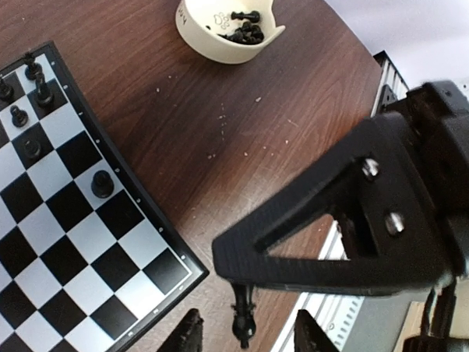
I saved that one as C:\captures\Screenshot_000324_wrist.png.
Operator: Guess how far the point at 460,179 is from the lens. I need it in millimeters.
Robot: 58
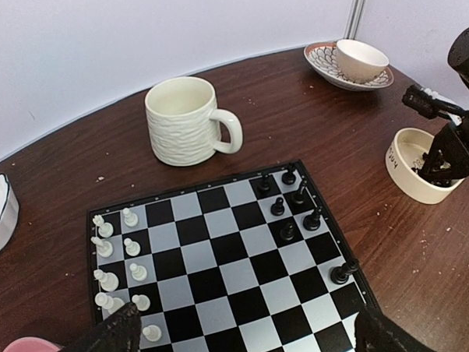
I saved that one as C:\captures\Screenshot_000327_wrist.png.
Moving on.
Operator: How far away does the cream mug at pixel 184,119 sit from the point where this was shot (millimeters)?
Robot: 295
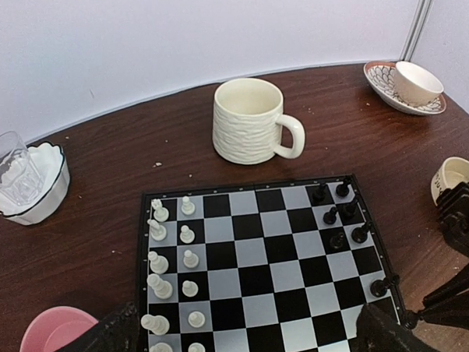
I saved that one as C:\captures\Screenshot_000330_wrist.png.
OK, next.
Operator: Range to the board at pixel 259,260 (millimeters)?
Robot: 263
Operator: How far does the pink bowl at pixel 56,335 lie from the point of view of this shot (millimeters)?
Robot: 206
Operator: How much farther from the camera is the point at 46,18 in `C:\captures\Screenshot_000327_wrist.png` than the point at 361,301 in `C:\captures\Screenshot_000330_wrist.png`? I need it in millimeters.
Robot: 72
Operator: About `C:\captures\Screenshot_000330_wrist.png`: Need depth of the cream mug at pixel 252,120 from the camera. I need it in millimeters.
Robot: 309
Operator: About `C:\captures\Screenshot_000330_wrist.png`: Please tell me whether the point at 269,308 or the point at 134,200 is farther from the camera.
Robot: point at 134,200
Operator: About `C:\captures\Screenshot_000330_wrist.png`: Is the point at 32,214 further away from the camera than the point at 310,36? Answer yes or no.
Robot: No.
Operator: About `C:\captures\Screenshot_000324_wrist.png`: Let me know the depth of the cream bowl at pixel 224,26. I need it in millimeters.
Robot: 303
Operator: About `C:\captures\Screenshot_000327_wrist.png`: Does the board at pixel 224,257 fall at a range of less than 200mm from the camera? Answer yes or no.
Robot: No.
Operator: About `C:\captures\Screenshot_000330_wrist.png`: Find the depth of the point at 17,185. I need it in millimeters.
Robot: 300
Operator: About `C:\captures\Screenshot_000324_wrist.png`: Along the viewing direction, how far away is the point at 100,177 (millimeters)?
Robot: 194
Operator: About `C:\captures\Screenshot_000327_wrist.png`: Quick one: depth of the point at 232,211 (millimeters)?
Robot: 291
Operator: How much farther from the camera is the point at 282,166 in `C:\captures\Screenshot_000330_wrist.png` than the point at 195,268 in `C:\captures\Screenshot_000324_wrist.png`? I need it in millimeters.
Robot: 140
